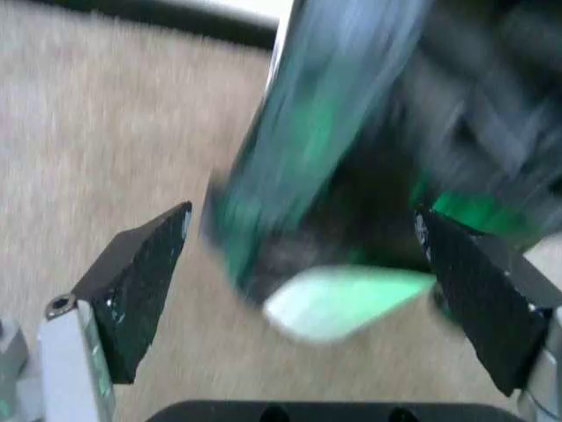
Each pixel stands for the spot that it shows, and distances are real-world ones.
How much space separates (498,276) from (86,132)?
466mm

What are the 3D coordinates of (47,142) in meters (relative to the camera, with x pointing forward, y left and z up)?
(0.365, 0.303, 0.066)

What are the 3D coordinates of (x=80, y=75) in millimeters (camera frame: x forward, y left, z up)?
(430, 306, 155)

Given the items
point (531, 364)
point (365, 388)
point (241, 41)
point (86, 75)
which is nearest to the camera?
point (531, 364)

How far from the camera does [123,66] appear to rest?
466mm

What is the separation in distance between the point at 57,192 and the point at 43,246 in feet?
0.189

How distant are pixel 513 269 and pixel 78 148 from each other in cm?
45.5

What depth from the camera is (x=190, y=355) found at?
310 mm

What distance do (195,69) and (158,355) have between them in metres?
0.378

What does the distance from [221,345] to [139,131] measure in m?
0.269

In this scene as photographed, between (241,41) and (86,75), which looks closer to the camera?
(86,75)

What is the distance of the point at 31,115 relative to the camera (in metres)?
0.374

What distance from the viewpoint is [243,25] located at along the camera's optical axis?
52.5 cm

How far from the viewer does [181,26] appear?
1.647 feet

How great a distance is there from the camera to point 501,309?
83 millimetres

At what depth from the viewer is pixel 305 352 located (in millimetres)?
357

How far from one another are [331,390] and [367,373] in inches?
2.35

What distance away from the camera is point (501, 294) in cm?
8.3

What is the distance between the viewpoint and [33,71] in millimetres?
403

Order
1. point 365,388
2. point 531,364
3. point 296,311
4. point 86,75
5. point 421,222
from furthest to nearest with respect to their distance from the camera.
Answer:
point 86,75, point 365,388, point 296,311, point 421,222, point 531,364

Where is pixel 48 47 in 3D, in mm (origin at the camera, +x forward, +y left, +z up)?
(430, 354, 187)

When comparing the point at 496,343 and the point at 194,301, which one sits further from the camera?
the point at 194,301

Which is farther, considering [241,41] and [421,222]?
[241,41]
